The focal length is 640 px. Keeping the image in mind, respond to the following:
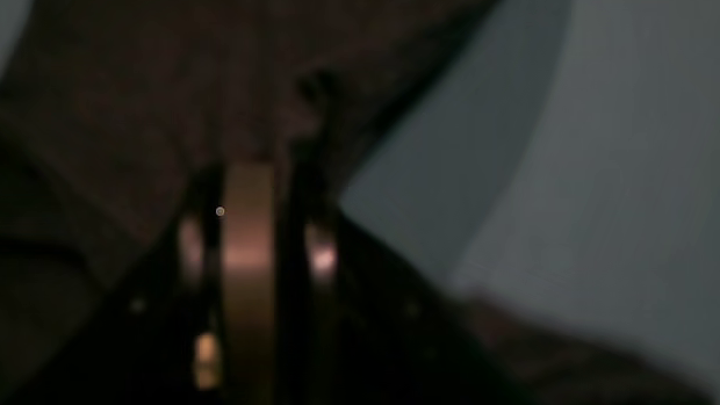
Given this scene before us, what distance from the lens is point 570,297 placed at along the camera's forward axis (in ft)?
0.53

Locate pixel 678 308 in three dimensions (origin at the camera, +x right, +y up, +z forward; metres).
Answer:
(0.070, -0.024, 0.151)

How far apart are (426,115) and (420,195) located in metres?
0.02

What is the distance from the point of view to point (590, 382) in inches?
6.16

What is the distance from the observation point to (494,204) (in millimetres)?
169

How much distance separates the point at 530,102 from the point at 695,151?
0.124ft

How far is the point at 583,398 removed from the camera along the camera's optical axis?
15.7 centimetres

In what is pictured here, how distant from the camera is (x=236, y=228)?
9.4 centimetres

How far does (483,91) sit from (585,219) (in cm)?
4.2

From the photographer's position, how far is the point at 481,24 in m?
0.18

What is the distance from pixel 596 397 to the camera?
0.511 ft

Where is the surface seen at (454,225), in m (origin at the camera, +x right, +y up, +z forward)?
(0.024, -0.006, 0.173)

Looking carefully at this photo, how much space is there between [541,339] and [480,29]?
0.267 feet

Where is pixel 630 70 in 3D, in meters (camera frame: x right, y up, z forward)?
(0.062, 0.031, 0.160)

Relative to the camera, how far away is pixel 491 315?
0.17 meters

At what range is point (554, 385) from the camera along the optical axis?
0.16 m

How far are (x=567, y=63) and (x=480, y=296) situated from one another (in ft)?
0.20

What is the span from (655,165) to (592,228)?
1.9 cm
